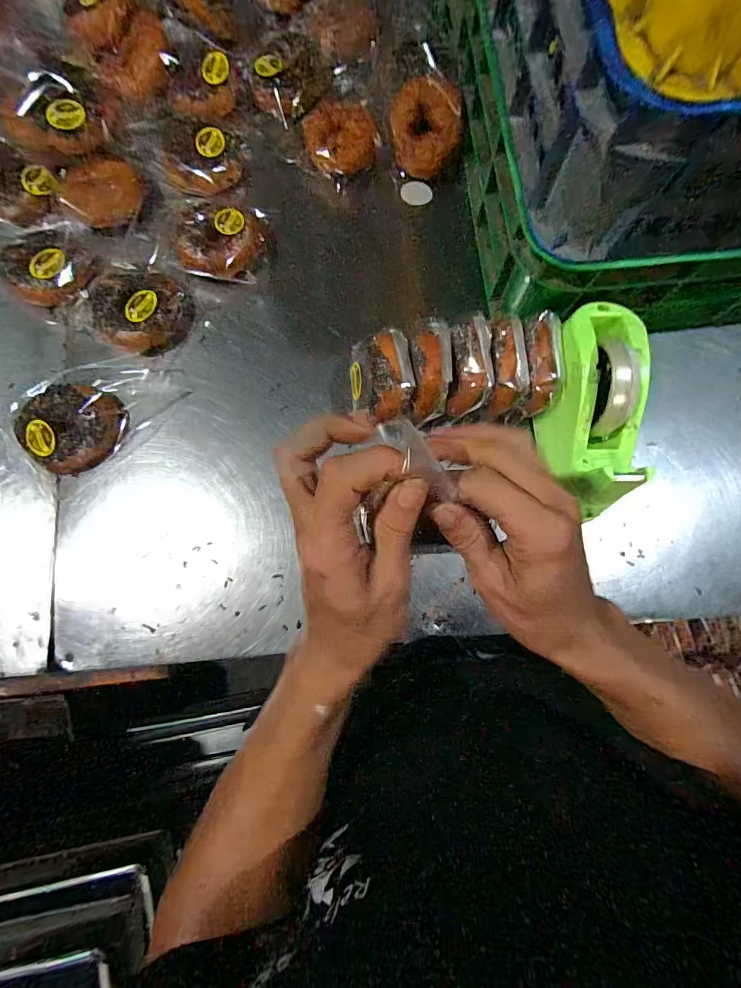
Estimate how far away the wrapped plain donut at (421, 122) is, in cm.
52.8
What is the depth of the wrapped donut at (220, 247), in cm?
50.7
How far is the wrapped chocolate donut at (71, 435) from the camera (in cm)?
47.4
